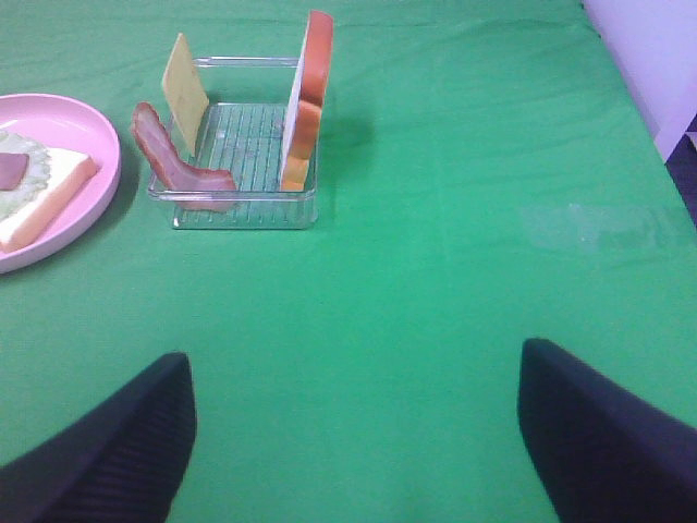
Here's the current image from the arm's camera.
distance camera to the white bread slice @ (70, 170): 471 mm
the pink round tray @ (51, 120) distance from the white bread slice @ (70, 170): 91 mm
